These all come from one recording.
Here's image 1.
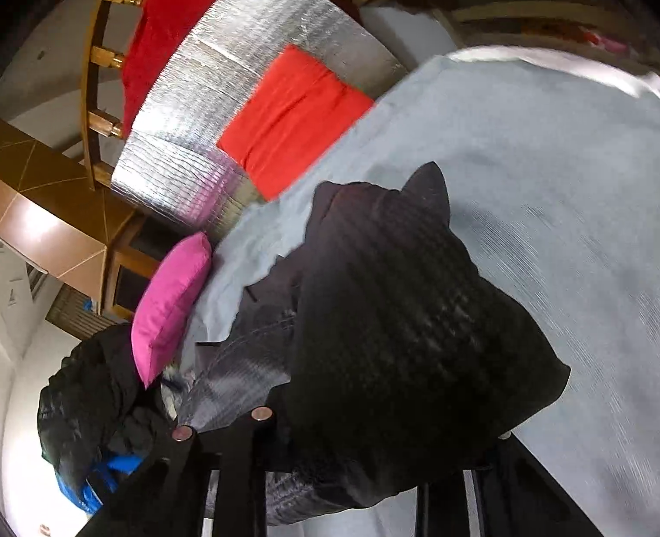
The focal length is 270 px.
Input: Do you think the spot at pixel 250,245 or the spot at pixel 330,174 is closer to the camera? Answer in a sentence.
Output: Comparing the spot at pixel 250,245 with the spot at pixel 330,174, the nearer to the camera is the spot at pixel 330,174.
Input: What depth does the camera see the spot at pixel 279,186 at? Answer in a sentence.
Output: The camera sees the spot at pixel 279,186 at a depth of 665 millimetres.
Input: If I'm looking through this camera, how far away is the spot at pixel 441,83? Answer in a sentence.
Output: The scene depth at the spot at pixel 441,83 is 326 millimetres.
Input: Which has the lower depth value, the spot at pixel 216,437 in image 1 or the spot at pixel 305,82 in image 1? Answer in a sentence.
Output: For the spot at pixel 216,437 in image 1 versus the spot at pixel 305,82 in image 1, closer to the camera is the spot at pixel 216,437 in image 1.
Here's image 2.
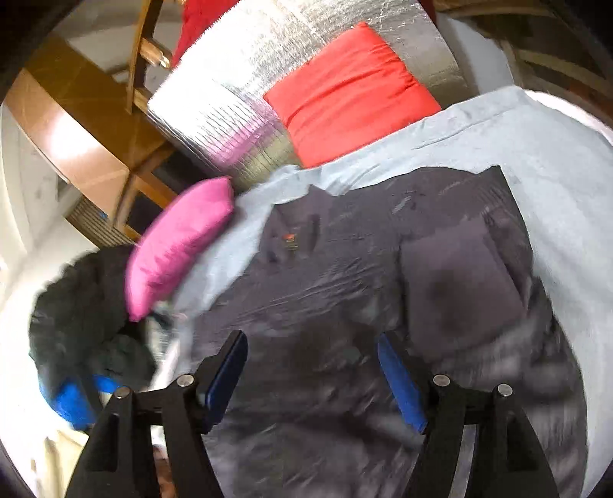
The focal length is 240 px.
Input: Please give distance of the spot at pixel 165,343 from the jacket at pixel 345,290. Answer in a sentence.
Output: In the real scene, the spot at pixel 165,343 and the jacket at pixel 345,290 are separated by 631 millimetres, point to point.
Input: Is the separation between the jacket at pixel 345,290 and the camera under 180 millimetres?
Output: no
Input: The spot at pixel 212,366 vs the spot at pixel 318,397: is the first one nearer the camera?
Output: yes
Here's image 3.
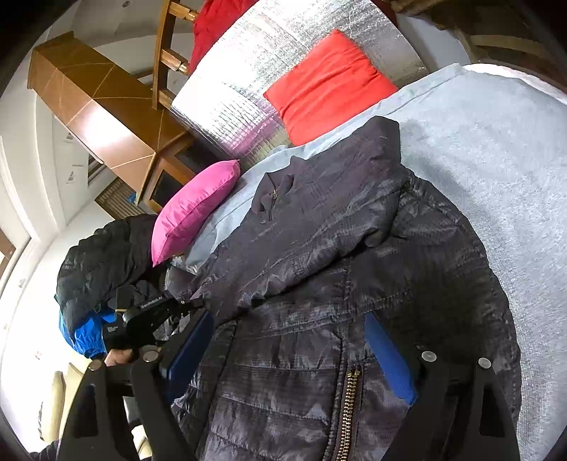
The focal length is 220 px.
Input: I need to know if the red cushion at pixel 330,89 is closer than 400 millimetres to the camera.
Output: no
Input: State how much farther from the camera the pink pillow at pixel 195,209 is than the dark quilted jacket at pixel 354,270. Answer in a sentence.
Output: The pink pillow at pixel 195,209 is more remote from the camera than the dark quilted jacket at pixel 354,270 by 424 millimetres.
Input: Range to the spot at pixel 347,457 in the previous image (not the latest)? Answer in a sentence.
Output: Along the camera's viewing axis, the spot at pixel 347,457 in the previous image (not the latest) is 140 millimetres out.
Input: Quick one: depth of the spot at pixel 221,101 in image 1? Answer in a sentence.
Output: The camera is separated from the spot at pixel 221,101 in image 1 by 667 millimetres.
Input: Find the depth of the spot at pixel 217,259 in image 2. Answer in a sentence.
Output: The depth of the spot at pixel 217,259 in image 2 is 528 millimetres.
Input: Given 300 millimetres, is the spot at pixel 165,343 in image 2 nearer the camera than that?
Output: no
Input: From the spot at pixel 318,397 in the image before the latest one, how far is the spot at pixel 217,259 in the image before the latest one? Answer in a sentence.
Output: The vector from the spot at pixel 318,397 in the image before the latest one to the spot at pixel 217,259 in the image before the latest one has a length of 433 millimetres.
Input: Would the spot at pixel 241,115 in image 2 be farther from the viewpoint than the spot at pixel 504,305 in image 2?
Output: yes
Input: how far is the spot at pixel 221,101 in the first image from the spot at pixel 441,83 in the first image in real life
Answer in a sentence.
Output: The direct distance between the spot at pixel 441,83 in the first image and the spot at pixel 221,101 in the first image works out to 658 millimetres.
